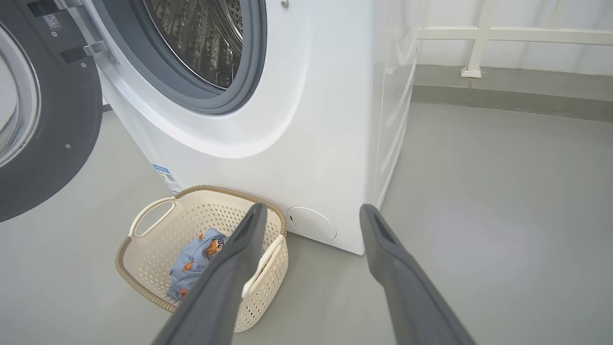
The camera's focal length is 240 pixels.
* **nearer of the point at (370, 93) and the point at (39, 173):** The point at (370, 93).
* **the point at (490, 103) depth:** 870 millimeters.
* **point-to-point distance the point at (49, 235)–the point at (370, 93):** 1010 millimeters.
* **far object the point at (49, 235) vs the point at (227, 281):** The point at (49, 235).
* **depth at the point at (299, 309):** 450 millimeters.
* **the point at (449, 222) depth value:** 543 millimeters.
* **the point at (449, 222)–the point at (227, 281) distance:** 593 millimeters.
